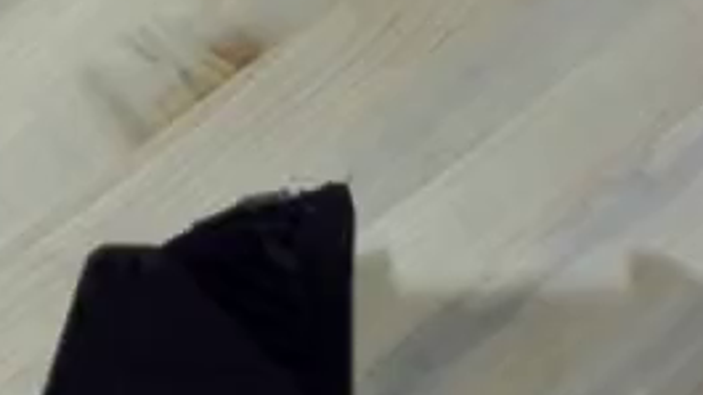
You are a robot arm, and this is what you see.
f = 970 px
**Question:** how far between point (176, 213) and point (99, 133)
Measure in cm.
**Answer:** About 5.1 cm, straight-line.

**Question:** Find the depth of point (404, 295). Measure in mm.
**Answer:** That's 412 mm.

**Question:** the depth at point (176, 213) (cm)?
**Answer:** 42.3 cm, roughly.

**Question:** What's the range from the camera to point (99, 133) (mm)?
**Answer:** About 430 mm.

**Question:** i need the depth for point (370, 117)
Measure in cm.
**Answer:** Looks like 42.4 cm.

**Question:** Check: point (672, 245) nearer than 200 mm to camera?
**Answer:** no

